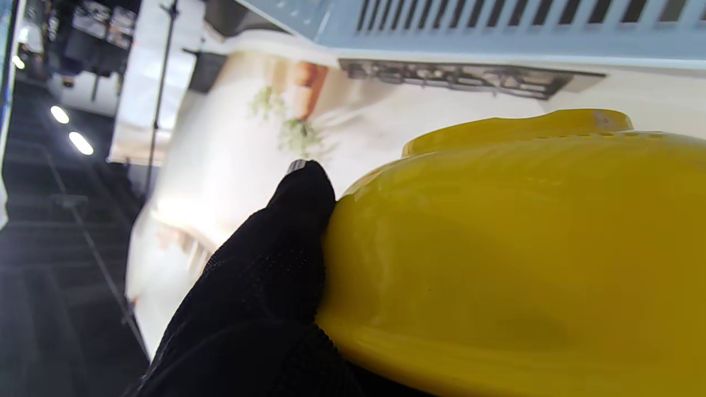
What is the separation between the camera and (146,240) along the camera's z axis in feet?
3.541

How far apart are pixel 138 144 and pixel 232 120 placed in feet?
7.956

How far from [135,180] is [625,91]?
5.142m

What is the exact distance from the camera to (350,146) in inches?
25.32

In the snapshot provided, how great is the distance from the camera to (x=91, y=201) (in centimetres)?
374.3

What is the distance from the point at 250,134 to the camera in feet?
2.755

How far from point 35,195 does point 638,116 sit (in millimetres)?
4945

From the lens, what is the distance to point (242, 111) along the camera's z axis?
85.3cm

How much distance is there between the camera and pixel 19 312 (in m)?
2.187

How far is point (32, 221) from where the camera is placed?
302.9 cm

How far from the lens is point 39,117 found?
371.2cm

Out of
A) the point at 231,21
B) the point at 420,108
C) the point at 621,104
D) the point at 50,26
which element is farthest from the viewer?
the point at 50,26

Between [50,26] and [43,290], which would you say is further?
[50,26]

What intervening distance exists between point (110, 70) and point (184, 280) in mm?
2950

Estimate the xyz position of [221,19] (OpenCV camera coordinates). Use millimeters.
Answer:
(-434, -590, 1001)

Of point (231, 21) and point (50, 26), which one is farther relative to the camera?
point (50, 26)

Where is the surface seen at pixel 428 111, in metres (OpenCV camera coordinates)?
(0.129, -0.150, 0.534)

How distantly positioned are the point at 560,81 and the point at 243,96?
741mm

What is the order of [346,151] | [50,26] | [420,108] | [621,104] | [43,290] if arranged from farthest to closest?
[50,26] > [43,290] > [346,151] > [420,108] > [621,104]

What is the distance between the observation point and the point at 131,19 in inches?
107.61

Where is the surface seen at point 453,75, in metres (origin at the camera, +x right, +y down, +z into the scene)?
(0.158, -0.194, 0.492)

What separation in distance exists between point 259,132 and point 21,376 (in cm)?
255.0

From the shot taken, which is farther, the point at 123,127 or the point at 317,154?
the point at 123,127
